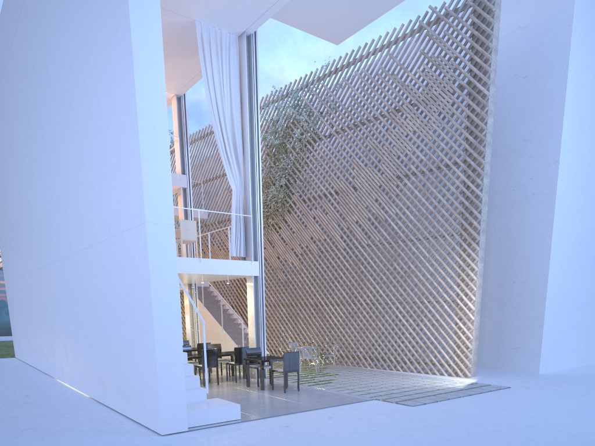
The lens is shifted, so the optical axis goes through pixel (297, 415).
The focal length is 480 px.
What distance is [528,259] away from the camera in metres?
5.99

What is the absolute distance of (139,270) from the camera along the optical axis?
320cm

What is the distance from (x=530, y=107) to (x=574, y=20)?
2.79 ft

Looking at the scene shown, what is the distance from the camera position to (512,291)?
6.21 meters

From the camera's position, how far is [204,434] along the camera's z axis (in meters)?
3.33

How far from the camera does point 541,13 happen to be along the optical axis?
18.0 feet

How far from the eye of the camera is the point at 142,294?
10.6 ft

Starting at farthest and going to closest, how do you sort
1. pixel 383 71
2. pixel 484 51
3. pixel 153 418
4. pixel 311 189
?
pixel 311 189
pixel 383 71
pixel 484 51
pixel 153 418

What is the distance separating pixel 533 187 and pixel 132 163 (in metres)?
4.95

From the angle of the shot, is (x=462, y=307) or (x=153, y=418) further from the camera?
(x=462, y=307)

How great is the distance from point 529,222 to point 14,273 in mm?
7756

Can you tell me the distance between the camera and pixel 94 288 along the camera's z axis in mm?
4136

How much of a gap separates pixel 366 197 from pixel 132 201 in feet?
13.6

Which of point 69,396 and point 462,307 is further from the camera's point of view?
point 462,307

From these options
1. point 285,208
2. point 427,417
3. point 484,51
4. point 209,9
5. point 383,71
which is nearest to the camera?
point 427,417

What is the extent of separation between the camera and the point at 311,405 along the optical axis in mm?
4224

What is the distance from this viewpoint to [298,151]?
7.17m

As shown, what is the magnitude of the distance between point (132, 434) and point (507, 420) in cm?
277

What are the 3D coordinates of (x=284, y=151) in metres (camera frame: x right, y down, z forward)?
(-0.20, -4.07, 7.36)

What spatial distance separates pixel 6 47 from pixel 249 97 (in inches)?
124

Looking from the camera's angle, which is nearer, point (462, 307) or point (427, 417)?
point (427, 417)

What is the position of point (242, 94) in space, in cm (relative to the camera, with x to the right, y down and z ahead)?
(-61, -354, 528)

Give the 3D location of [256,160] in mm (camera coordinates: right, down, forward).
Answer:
(-464, -2882, 5411)
